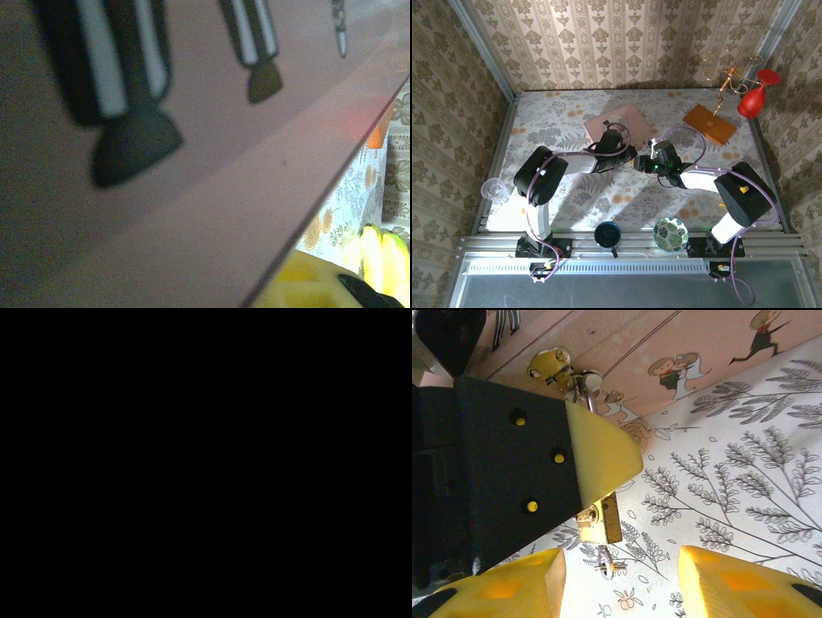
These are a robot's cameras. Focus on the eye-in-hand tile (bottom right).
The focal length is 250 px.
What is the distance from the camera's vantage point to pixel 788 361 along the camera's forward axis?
0.417ft

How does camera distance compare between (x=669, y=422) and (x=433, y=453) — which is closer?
(x=433, y=453)

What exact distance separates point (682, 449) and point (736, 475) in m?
0.034

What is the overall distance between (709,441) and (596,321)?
85 millimetres

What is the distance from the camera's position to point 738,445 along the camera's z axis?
0.130 meters

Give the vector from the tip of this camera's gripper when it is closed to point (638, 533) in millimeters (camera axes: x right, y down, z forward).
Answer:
(11, 6, 55)

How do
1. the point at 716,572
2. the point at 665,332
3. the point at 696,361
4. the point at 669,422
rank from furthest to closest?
the point at 669,422
the point at 696,361
the point at 665,332
the point at 716,572

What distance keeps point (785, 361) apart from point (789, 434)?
4.0cm

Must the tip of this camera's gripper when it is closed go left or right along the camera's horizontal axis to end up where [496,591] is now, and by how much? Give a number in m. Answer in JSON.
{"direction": "left", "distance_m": 0.036}

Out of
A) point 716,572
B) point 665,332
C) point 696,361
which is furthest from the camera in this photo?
point 696,361

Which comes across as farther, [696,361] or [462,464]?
[696,361]

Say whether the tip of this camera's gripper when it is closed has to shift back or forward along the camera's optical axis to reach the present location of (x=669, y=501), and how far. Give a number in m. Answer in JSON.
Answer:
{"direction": "forward", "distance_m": 0.050}

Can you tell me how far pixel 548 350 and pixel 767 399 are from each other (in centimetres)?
10.9

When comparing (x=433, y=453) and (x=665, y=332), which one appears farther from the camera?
(x=665, y=332)

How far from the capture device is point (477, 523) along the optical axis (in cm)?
7.2

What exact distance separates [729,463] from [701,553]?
6.5cm

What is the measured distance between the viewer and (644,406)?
0.506ft

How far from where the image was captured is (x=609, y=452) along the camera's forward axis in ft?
0.306

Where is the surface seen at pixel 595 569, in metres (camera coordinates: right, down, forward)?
(-0.015, 0.067, 0.158)

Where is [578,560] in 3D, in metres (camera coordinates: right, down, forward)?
(-0.027, 0.065, 0.167)

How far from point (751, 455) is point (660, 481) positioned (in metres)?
0.051

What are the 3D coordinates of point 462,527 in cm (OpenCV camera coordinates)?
(-4.8, 1.9, 7.5)

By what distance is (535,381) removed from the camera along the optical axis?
4.59 inches

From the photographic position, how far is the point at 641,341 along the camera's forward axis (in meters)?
0.105

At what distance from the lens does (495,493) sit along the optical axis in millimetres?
74

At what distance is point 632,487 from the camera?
0.521ft

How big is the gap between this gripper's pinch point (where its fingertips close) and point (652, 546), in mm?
53
